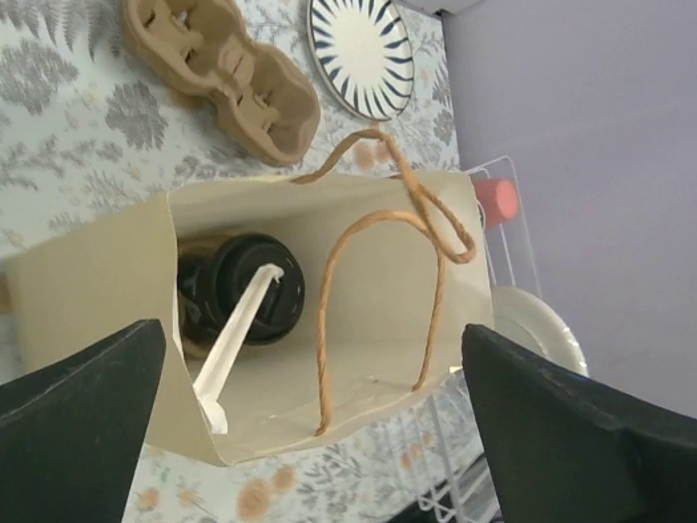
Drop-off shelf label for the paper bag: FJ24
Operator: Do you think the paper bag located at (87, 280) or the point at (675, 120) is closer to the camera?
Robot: Going with the paper bag located at (87, 280).
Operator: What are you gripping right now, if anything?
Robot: Your jaws are open and not gripping anything.
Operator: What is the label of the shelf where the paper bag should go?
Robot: Shelf FJ24
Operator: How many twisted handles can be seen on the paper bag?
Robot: Two twisted handles can be seen.
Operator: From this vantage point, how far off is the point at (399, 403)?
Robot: Maybe 28.3 cm.
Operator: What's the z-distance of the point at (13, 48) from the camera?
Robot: It's roughly 39.2 cm from the lens.
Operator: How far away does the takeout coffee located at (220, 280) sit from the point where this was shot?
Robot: Its depth is about 39.4 cm.
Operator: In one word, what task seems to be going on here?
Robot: Packing
